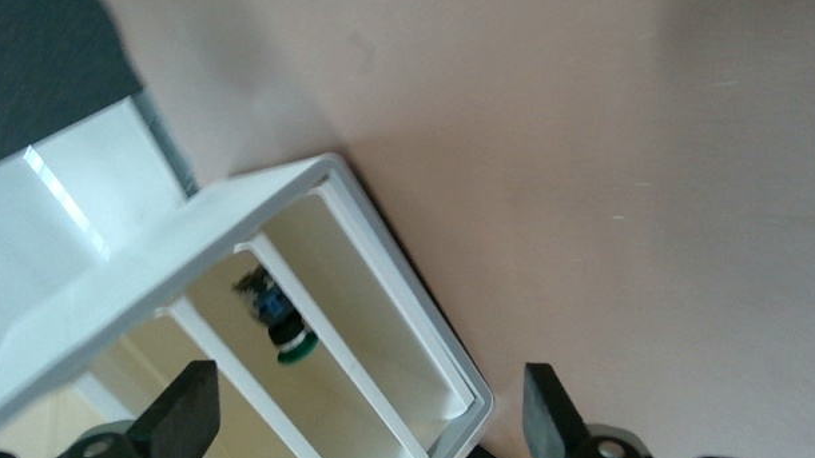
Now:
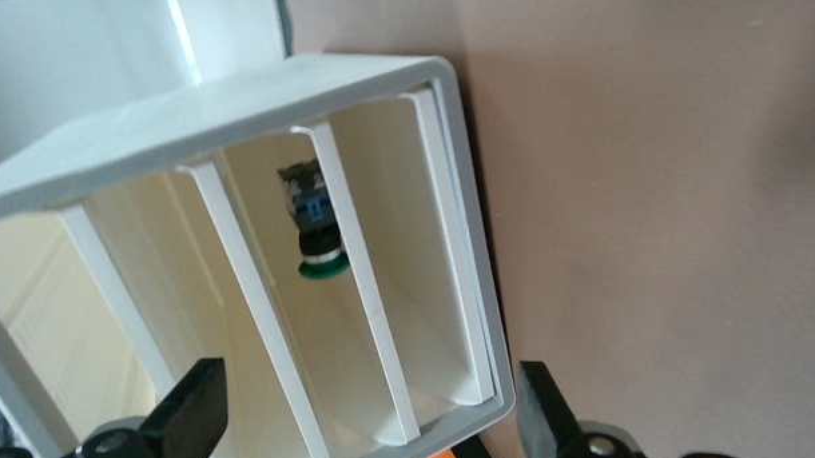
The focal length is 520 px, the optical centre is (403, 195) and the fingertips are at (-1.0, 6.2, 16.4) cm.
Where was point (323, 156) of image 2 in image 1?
[268, 259]
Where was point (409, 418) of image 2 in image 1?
[414, 445]
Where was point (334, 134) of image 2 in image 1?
[270, 239]
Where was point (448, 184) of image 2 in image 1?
[372, 248]
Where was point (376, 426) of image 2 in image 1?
out of view
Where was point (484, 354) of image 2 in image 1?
[454, 370]
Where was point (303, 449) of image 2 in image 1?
out of view
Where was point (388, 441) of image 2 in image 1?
out of view
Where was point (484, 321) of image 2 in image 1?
[443, 344]
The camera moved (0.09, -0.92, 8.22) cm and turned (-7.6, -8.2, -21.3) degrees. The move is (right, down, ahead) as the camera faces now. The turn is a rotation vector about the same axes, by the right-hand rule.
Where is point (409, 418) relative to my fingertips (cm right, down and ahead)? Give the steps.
In image 1: (414, 445)
Lens distortion: small
With the camera's turn undone = (414, 445) rotated by (7.6, 8.2, 21.3) degrees = (410, 367)
Parallax in y = 367 - 418 = -51 px
Pixels from centre = 367 - 195 = 172 px
Depth = (focal length * move down - pixels from centre * move ahead) / parallax = (520 * (-0.92) - 172 * 8.22) / (-51) = (-478.4 - 1413.84) / (-51) = -1892.24 / (-51) = 37.1 cm
Right of the camera: about 0.4 cm
Down from the camera: about 16.1 cm
From the fingertips = (right, down, depth) - fingertips = (0.4, 16.1, 37.1) - (-1.0, 6.2, 16.4) = (1.4, 9.9, 20.7) cm
If I closed now, would that point be between the fingertips? no
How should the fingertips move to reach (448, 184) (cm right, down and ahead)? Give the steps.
In image 1: (372, 248)
Lens distortion: small
With the camera's turn undone = (372, 248) rotated by (7.6, 8.2, 21.3) degrees = (441, 179)
Parallax in x = 441 - 448 = -7 px, too small to triangulate
Estimated depth: about 33.9 cm
Right of the camera = (x - centre x) * depth / focal length = (448 - 403) * 33.9 / 520 = 2.9 cm
Down from the camera = (y - centre y) * depth / focal length = (184 - 195) * 33.9 / 520 = -0.7 cm
From the fingertips = (right, down, depth) - fingertips = (2.9, -0.7, 33.9) - (-1.0, 6.2, 16.4) = (3.9, -6.9, 17.5) cm
If I closed now, would that point be between the fingertips? no
